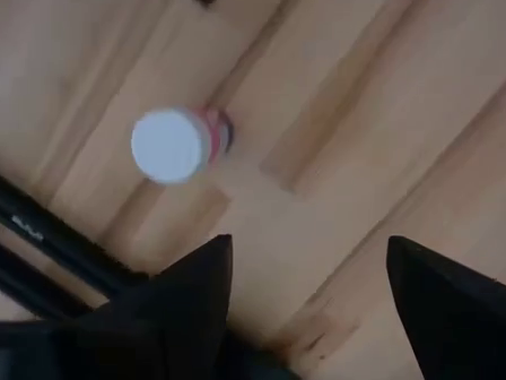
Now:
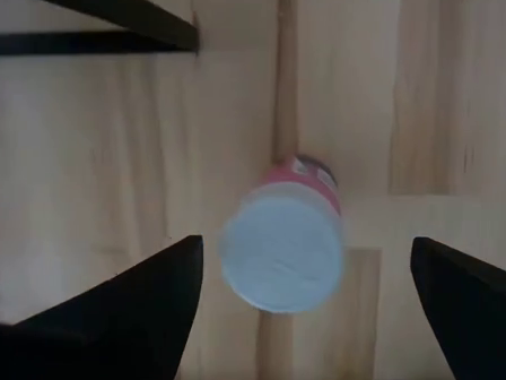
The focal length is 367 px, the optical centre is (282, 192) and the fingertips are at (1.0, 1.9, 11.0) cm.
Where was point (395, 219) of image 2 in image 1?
[252, 186]
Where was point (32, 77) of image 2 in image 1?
out of view
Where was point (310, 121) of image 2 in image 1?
[243, 96]
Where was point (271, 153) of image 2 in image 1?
[209, 98]
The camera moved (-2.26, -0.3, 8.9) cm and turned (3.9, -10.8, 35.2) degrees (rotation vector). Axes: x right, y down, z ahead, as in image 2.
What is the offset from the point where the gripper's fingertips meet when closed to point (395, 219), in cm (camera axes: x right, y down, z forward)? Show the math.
Match in image 1: (252, 186)
Lens distortion: small
Without the rotation = (252, 186) rotated by (-3.9, 10.8, -35.2) degrees = (327, 207)
Parallax in x = 327 - 395 = -68 px
Pixels from centre = 327 - 282 = 45 px
Depth = (focal length × move right - pixels from centre × move ahead) / parallax = (367 × (-2.26) - 45 × 8.9) / (-68) = (-829.42 - 400.5) / (-68) = -1229.92 / (-68) = 18.1 cm
Right of the camera = (x - centre x) × depth / focal length = (395 - 282) × 18.1 / 367 = 5.6 cm
Down from the camera = (y - centre y) × depth / focal length = (219 - 192) × 18.1 / 367 = 1.3 cm
From the fingertips = (right, down, depth) - fingertips = (5.6, 1.3, 18.1) - (1.0, 1.9, 11.0) = (4.6, -0.6, 7.1) cm
Between the fingers? no
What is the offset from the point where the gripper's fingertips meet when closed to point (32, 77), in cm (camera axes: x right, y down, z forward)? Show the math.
Match in image 1: out of view, so can't triangulate
Depth ≈ 18.3 cm
Right of the camera ≈ -12.7 cm
Down from the camera ≈ -5.8 cm
From the fingertips = (right, down, depth) - fingertips = (-12.7, -5.8, 18.3) - (1.0, 1.9, 11.0) = (-13.7, -7.7, 7.3) cm
Between the fingers? no
